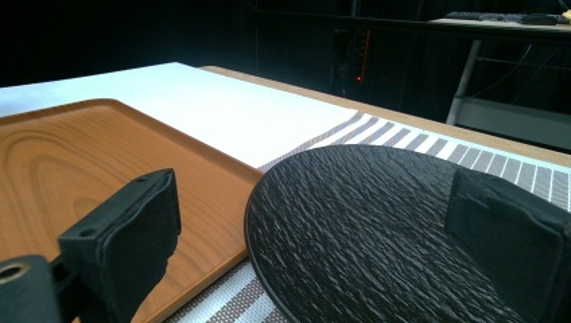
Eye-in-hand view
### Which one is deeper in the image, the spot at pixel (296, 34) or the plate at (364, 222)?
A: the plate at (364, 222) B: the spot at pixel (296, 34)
B

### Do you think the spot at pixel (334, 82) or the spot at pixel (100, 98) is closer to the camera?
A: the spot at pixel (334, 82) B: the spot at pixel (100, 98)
B

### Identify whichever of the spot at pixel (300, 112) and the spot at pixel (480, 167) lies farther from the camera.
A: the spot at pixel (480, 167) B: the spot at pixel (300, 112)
B

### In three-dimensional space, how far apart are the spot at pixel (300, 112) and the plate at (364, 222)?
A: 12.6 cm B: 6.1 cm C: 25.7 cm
C

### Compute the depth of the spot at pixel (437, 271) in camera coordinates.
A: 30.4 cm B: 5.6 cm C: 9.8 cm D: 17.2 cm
D

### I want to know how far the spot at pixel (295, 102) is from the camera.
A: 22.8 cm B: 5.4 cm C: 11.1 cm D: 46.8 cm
D

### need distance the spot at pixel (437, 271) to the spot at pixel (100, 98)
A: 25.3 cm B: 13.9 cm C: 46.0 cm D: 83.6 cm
C

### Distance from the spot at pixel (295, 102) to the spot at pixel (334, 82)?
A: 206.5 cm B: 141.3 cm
B

